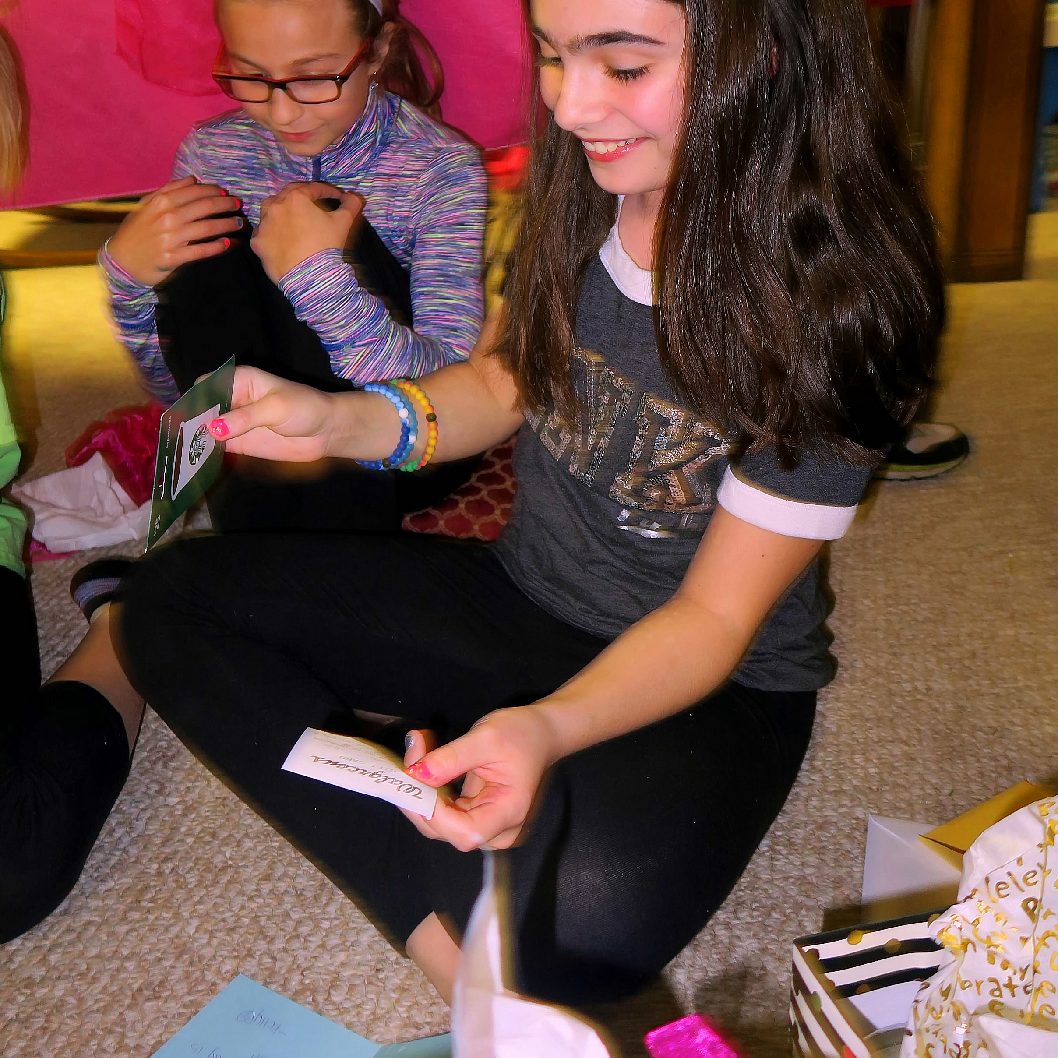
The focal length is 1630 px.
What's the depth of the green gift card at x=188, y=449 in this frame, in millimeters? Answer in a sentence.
The green gift card at x=188, y=449 is at a depth of 1292 mm.
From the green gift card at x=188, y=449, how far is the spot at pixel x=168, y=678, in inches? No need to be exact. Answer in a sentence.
In the real scene, the green gift card at x=188, y=449 and the spot at pixel x=168, y=678 are separated by 7 in, point to point.
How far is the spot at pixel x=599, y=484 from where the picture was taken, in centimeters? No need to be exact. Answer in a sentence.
The range from the camera to the spot at pixel x=599, y=484 is 131 cm.
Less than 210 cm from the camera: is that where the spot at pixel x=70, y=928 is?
yes
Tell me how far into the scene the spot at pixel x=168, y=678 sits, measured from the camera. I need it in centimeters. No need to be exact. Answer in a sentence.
The spot at pixel x=168, y=678 appears at a camera distance of 131 cm.
